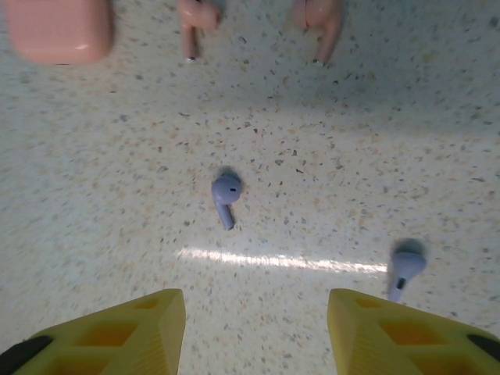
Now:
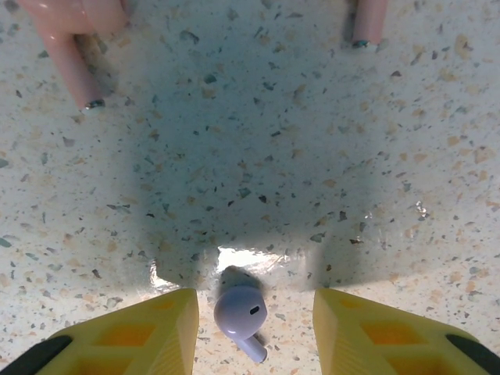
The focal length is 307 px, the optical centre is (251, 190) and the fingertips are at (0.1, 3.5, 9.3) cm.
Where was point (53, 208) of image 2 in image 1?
[153, 106]
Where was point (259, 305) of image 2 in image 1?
[237, 188]
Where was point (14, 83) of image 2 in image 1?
[160, 42]
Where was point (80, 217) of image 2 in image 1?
[163, 115]
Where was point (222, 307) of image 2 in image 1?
[216, 182]
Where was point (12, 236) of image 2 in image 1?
[128, 116]
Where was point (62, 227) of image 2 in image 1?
[153, 118]
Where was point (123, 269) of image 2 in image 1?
[174, 151]
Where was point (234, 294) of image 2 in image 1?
[225, 179]
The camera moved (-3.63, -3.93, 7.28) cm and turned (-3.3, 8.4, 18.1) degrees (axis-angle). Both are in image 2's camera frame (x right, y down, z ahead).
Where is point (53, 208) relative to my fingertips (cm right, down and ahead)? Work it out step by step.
Match in image 1: (153, 106)
Lens distortion: small
Corrected for the turn = (153, 106) rotated by (3.3, -8.4, -18.1) degrees = (73, 126)
Parallax in y = 126 - 208 = -82 px
Pixels from centre = 126 - 190 = -64 px
Depth = (focal length × move down - pixels from centre × move ahead) / parallax = (307 × (-3.93) - (-64) × 7.28) / (-82) = (-1206.51 - (-465.92)) / (-82) = -740.59 / (-82) = 9.0 cm
Right of the camera = (x - centre x) × depth / focal length = (53 - 251) × 9.0 / 307 = -5.8 cm
Down from the camera = (y - centre y) × depth / focal length = (208 - 190) × 9.0 / 307 = 0.5 cm
Offset = (right, down, depth) - fingertips = (-5.8, 0.5, 9.0) - (0.1, 3.5, 9.3) = (-5.9, -3.0, -0.3) cm
Between the fingers? no
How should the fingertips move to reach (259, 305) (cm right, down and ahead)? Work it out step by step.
Match in image 1: (237, 188)
Lens distortion: small
Corrected for the turn = (237, 188) rotated by (3.3, -8.4, -18.1) degrees = (189, 182)
Parallax in y = 182 - 305 = -123 px
Pixels from centre = 182 - 190 = -8 px
Depth = (focal length × move down - pixels from centre × move ahead) / parallax = (307 × (-3.93) - (-8) × 7.28) / (-123) = (-1206.51 - (-58.24)) / (-123) = -1148.27 / (-123) = 9.3 cm
Right of the camera = (x - centre x) × depth / focal length = (259 - 251) × 9.3 / 307 = 0.2 cm
Down from the camera = (y - centre y) × depth / focal length = (305 - 190) × 9.3 / 307 = 3.5 cm
Offset = (right, down, depth) - fingertips = (0.2, 3.5, 9.3) - (0.1, 3.5, 9.3) = (0.1, 0.0, 0.0) cm
Between the fingers? yes
